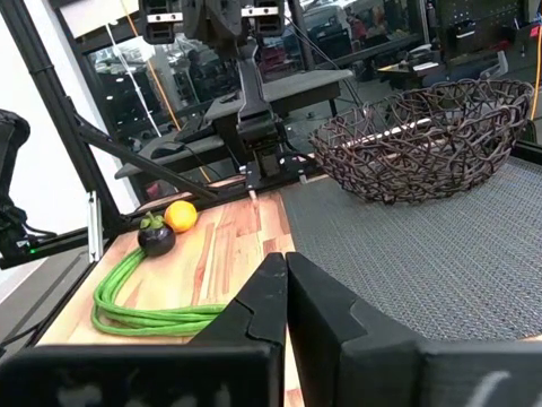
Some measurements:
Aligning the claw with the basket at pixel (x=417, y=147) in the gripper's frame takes 18.8 centimeters right and 3.8 centimeters down.
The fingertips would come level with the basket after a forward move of 34.7 centimeters.
